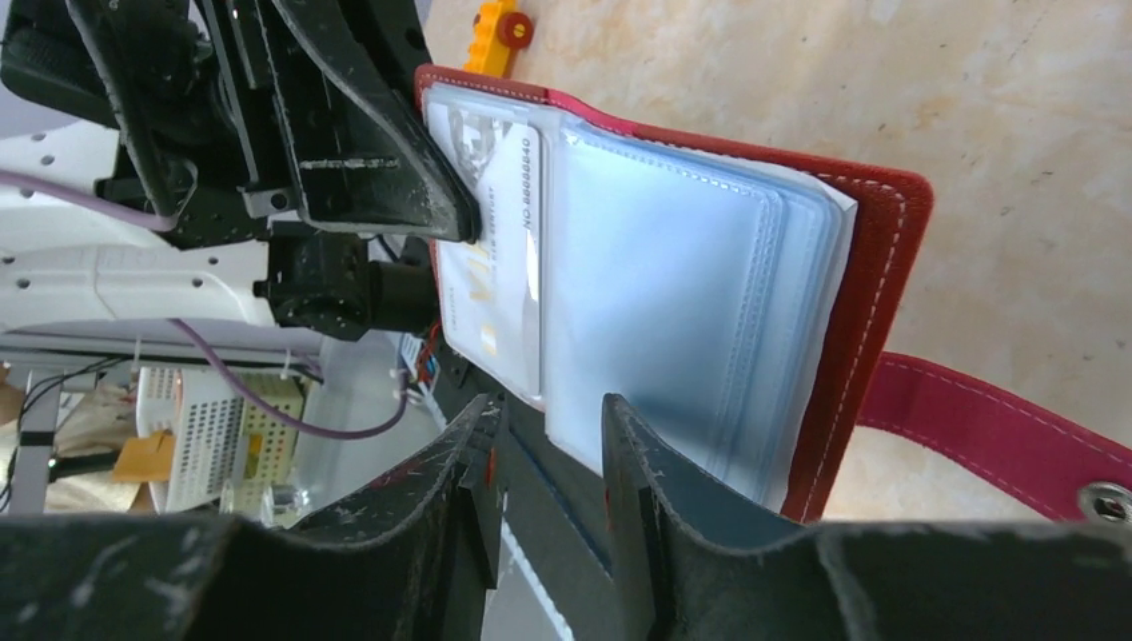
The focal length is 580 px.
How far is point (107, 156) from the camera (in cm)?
30.8
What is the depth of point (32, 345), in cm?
63.9
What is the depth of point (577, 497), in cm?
35.9
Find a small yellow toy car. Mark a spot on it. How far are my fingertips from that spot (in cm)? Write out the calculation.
Where the fingertips would meet: pixel (550, 404), depth ≈ 14.9 cm
Small yellow toy car: pixel (501, 26), depth ≈ 45.8 cm
Forward = object depth - fingertip depth = 45.8 - 14.9 = 30.9 cm
Right of the fingertips ≈ -4.8 cm
Down from the fingertips ≈ -25.8 cm
Distance = √(forward² + right² + down²) = √(30.9² + (-4.8)² + (-25.8)²) = 40.5 cm
